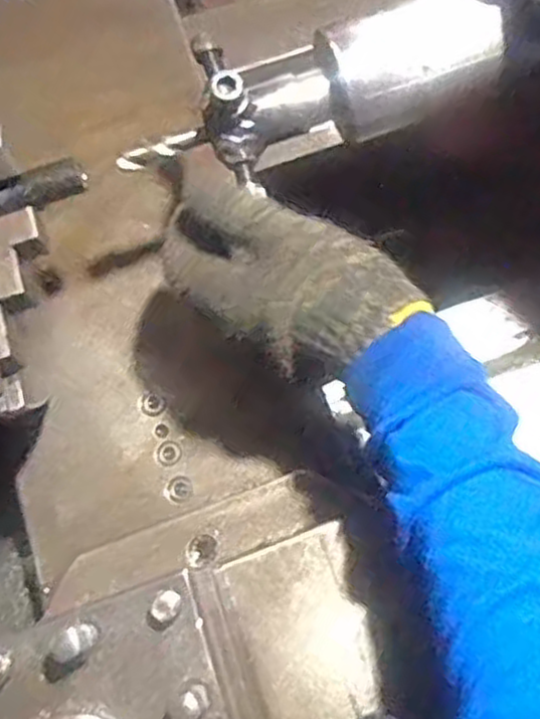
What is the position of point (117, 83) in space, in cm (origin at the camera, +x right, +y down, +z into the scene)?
(-12.2, -22.0, 60.1)

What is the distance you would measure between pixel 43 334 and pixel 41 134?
16.3cm

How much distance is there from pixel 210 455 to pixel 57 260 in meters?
0.18

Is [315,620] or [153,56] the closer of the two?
[315,620]

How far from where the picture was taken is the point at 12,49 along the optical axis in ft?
1.97

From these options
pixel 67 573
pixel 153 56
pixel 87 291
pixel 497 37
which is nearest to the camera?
pixel 497 37

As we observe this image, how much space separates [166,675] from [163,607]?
0.04 m

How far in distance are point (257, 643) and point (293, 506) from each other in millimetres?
88

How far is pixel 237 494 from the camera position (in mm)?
498

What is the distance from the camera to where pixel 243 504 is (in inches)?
19.40

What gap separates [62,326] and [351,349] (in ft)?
0.82

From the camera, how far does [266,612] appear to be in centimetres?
42.5

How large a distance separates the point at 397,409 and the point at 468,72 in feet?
0.64

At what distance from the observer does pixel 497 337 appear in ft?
2.33

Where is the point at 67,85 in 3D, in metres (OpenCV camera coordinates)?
(-0.161, -0.218, 0.601)

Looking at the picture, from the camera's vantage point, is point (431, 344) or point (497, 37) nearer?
point (431, 344)

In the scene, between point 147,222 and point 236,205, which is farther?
point 147,222

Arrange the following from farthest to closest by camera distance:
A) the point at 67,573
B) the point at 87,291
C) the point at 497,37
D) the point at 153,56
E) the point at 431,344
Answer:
the point at 153,56
the point at 87,291
the point at 67,573
the point at 497,37
the point at 431,344

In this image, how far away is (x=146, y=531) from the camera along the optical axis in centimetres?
50.3

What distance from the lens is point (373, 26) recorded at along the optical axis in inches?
16.06

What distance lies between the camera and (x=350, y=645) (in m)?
0.42

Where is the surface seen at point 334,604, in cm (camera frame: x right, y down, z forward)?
(3.6, 13.3, 42.5)

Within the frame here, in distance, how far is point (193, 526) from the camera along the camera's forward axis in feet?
1.63
